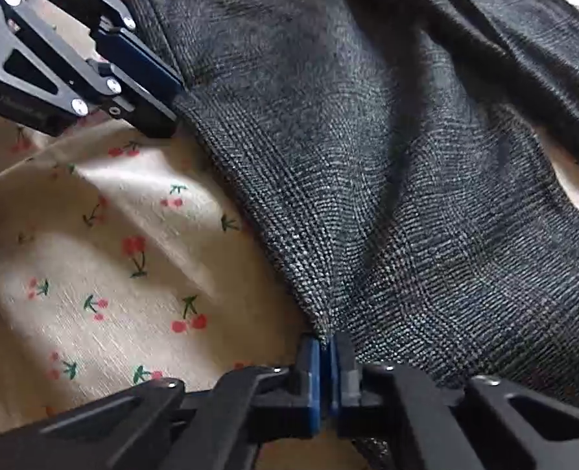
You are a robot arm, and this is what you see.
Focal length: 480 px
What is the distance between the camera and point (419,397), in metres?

0.081 m or so.

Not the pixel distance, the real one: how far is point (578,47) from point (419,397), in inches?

Somewhere around 13.9 in.

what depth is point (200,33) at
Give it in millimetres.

Roughly 260 mm from the viewpoint.

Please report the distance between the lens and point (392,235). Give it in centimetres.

Close to 19.5 cm.

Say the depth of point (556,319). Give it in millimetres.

175 mm.

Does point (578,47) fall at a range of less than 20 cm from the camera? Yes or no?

No

